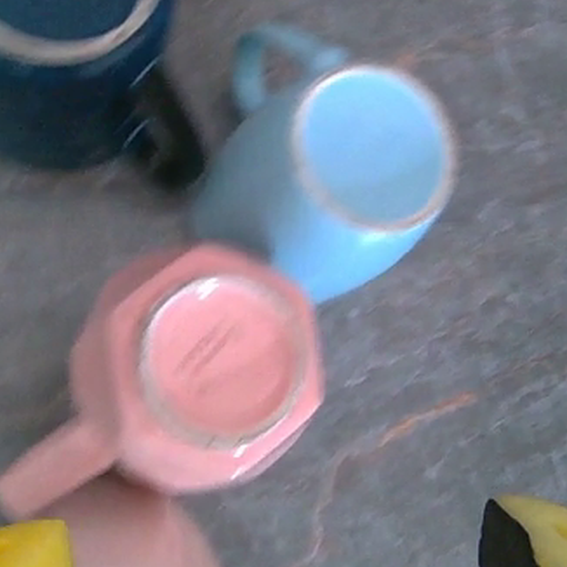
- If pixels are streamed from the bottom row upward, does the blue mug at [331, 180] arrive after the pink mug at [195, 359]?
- yes
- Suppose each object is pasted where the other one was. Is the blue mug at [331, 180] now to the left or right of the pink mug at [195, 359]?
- left
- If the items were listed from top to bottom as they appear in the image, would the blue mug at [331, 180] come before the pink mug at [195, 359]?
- yes
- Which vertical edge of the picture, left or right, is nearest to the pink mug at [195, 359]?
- left
